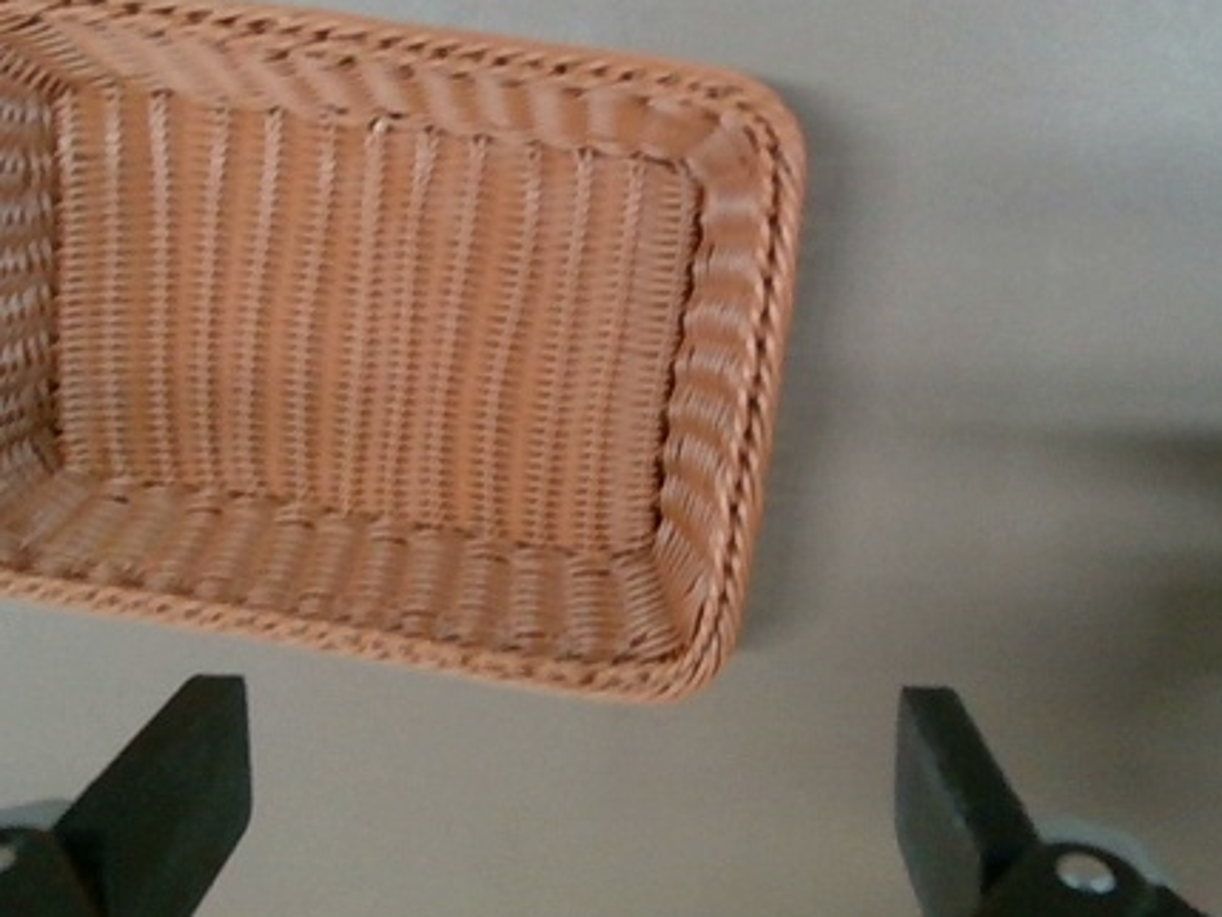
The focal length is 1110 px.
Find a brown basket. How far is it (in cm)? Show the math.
Location: (340, 331)
Endpoints: (272, 635), (359, 21)
Size in the image = sqrt((359 - 272)**2 + (635 - 21)**2) = 620 px
Physical size ~ 24.2 cm
Depth = focal length * physical size / size in the image = 1110 * 24.2 / 620 = 43.3 cm
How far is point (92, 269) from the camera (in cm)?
47.3
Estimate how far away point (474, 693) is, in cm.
50.8
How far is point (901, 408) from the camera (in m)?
0.470
